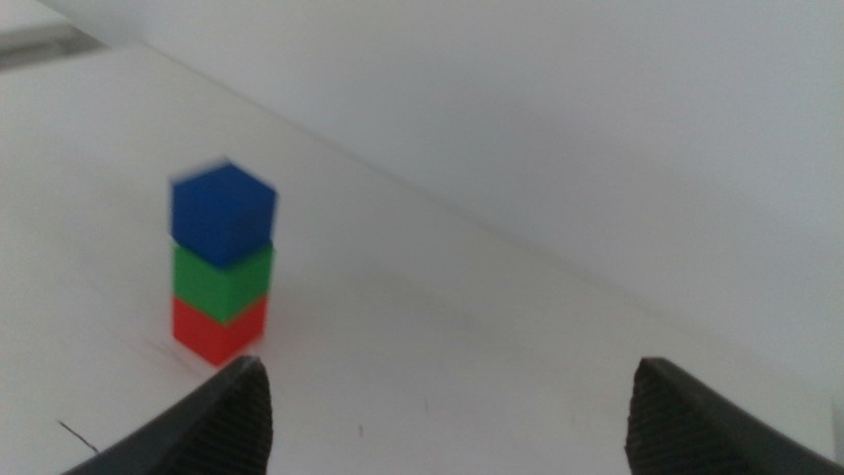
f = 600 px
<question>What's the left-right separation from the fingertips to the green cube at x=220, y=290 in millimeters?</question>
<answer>left: 151</answer>
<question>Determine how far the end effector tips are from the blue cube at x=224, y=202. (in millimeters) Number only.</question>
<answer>311</answer>
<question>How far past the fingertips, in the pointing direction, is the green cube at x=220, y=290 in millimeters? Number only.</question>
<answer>285</answer>
